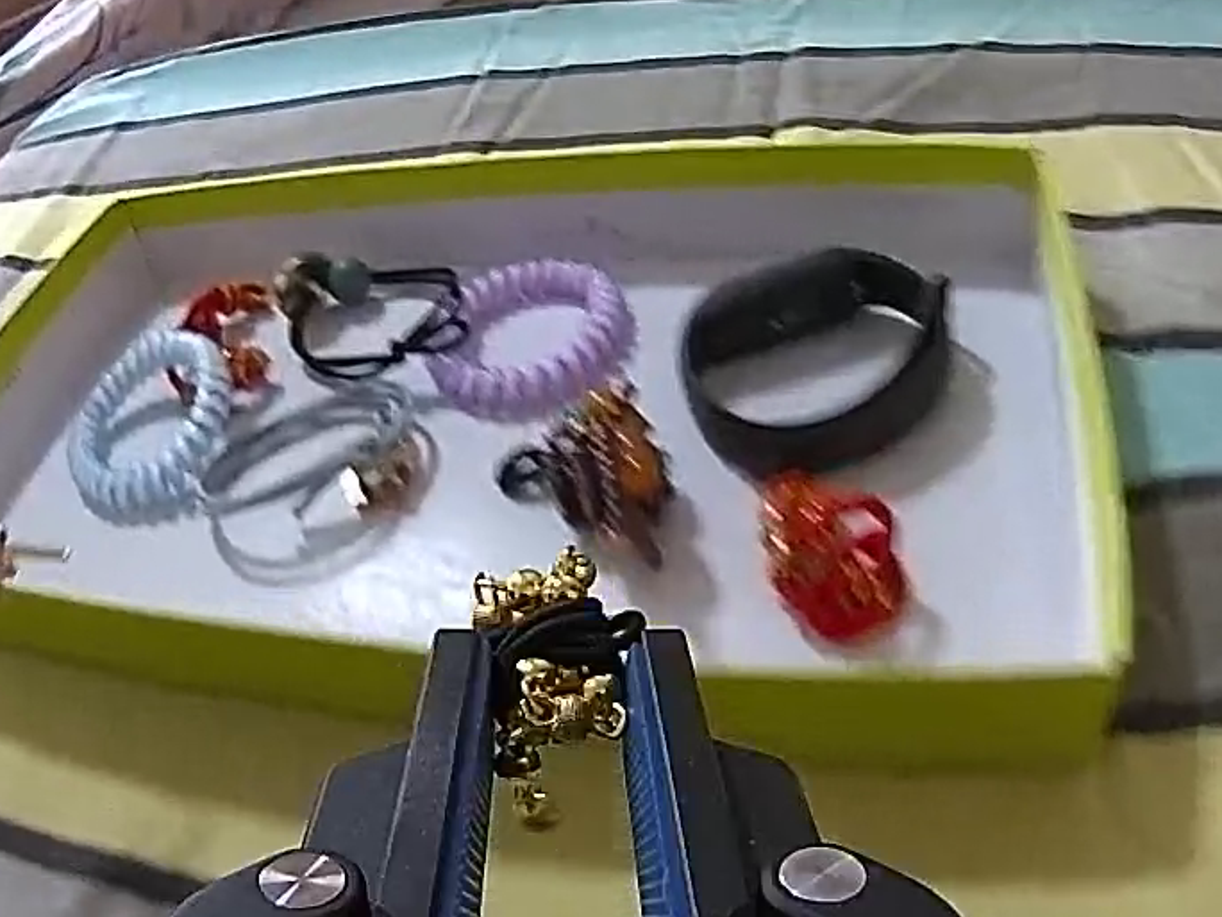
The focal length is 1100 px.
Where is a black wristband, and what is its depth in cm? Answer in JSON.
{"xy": [799, 299], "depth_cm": 25.4}
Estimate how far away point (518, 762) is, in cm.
12.7
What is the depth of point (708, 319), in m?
0.253
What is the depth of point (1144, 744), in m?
0.168
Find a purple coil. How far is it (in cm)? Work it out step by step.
Position in the image: (481, 388)
Endpoints: (427, 366), (631, 315)
Size in the image = √((631 − 427)² + (366 − 315)²) = 210 px
Physical size ≈ 5.2 cm
Distance = focal length × physical size ÷ size in the image = 1100 × 5.2 ÷ 210 = 27.2 cm
